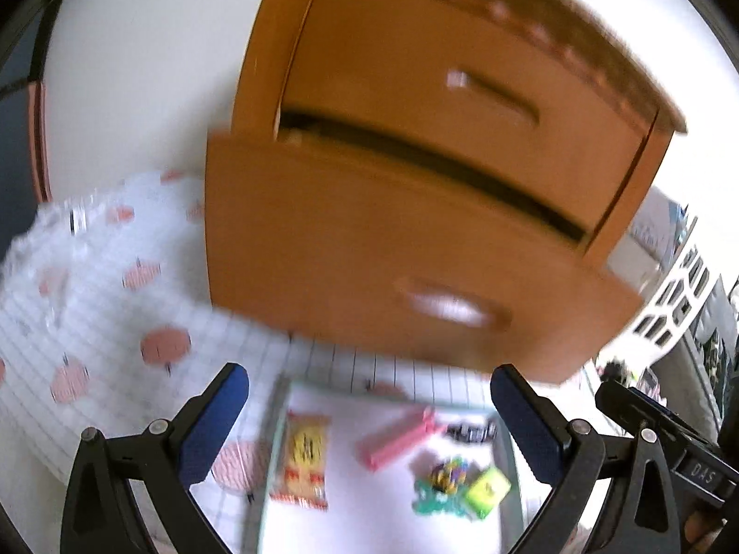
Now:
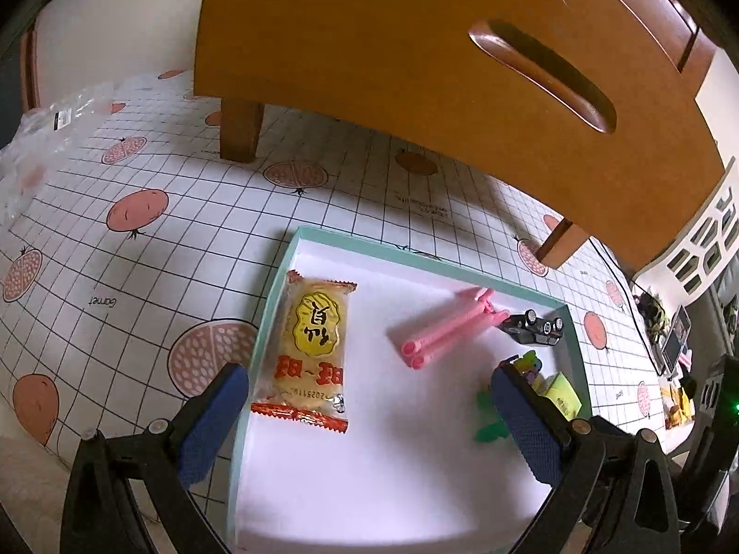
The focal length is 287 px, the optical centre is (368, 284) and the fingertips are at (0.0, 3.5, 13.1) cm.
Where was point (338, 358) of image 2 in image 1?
[321, 467]
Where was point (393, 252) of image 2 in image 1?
[357, 393]
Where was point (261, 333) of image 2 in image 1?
[273, 451]
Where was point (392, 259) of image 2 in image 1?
[357, 397]
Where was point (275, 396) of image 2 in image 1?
[283, 490]
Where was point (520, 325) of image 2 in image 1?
[455, 435]
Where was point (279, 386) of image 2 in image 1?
[286, 484]
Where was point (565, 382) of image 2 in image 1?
[495, 471]
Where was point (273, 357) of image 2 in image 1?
[282, 466]
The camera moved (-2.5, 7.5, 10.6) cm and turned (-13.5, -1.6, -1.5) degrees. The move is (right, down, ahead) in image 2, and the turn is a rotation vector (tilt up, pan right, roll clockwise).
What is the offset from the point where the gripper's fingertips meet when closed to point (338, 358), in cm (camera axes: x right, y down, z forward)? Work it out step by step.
Match in image 1: (321, 467)
Lens distortion: too large to triangulate
Depth ~ 17.0 cm
Right of the camera = (x - centre x) * depth / focal length = (338 - 368) * 17.0 / 287 = -1.8 cm
Down from the camera = (y - centre y) * depth / focal length = (358 - 284) * 17.0 / 287 = 4.4 cm
From the fingertips = (right, down, depth) - fingertips = (-1.8, 4.4, 17.0) - (0.0, 3.5, 13.1) = (-1.8, 0.9, 3.9) cm
Is that point where the fingertips would close? no
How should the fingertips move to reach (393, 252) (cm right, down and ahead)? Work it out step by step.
Match in image 1: (357, 393)
Lens distortion: too large to triangulate
Depth ~ 23.5 cm
Right of the camera = (x - centre x) * depth / focal length = (393 - 368) * 23.5 / 287 = 2.0 cm
Down from the camera = (y - centre y) * depth / focal length = (252 - 284) * 23.5 / 287 = -2.6 cm
From the fingertips = (right, down, depth) - fingertips = (2.0, -2.6, 23.5) - (0.0, 3.5, 13.1) = (2.0, -6.1, 10.4) cm
Is that point where the fingertips would close? no
